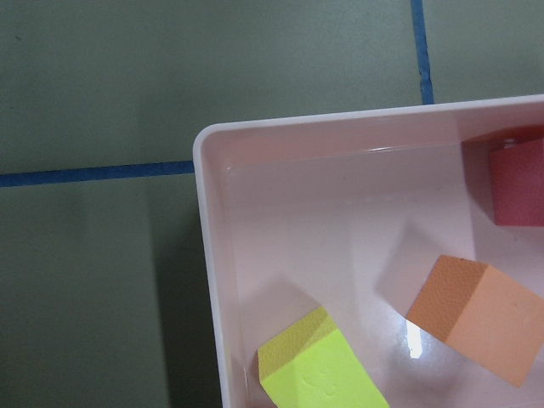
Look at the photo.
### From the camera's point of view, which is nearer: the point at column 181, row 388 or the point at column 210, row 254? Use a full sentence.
Between the point at column 181, row 388 and the point at column 210, row 254, the one that comes first in depth is the point at column 210, row 254.

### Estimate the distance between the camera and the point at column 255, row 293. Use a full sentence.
The camera is separated from the point at column 255, row 293 by 314 millimeters.

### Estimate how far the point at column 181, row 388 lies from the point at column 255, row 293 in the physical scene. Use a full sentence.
The point at column 181, row 388 lies at a distance from the point at column 255, row 293 of about 93 millimeters.

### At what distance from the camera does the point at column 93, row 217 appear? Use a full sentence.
From the viewpoint of this photo, the point at column 93, row 217 is 308 millimeters away.

